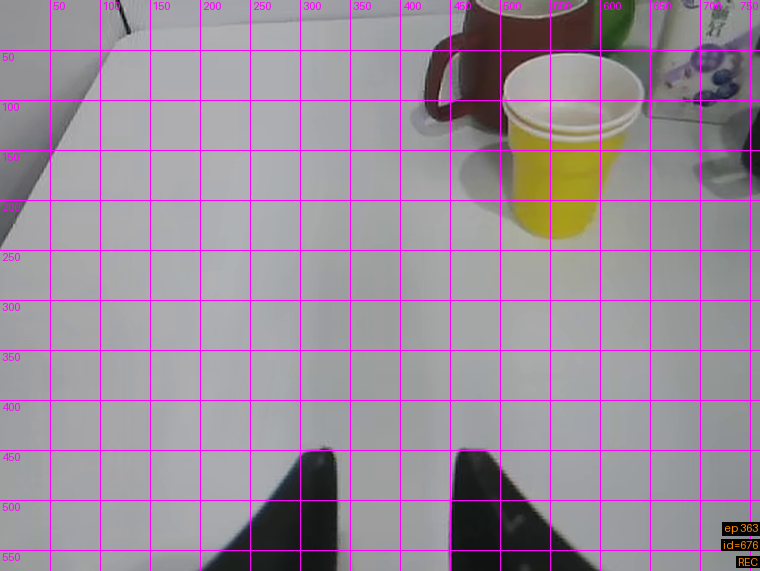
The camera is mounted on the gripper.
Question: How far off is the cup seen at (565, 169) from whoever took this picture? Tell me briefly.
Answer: Approximately 36.7 centimetres.

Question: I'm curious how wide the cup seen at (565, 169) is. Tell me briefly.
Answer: Maybe 6.2 centimetres.

